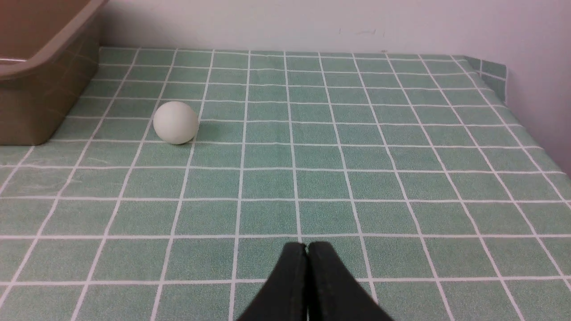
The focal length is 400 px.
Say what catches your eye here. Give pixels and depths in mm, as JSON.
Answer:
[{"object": "box", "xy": [36, 89], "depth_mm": 334}]

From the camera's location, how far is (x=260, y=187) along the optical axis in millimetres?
350

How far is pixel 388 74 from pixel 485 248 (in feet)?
0.949

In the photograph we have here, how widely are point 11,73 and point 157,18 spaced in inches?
10.27

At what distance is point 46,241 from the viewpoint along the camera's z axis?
11.51 inches

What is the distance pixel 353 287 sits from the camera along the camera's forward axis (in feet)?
0.290

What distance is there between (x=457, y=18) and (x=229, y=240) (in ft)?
1.484

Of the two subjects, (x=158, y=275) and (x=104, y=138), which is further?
(x=104, y=138)

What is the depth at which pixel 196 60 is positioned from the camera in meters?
0.525

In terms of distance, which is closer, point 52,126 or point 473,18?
point 52,126

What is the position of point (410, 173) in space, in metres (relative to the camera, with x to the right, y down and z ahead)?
(0.108, 0.005, 0.377)

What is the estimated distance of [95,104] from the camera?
0.434 m

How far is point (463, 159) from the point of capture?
39.9 cm

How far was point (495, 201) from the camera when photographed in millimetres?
355

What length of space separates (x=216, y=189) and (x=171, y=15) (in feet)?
0.968

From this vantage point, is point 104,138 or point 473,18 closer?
point 104,138

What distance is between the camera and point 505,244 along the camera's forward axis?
317mm

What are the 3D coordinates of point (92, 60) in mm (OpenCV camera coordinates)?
(-227, -121, 458)
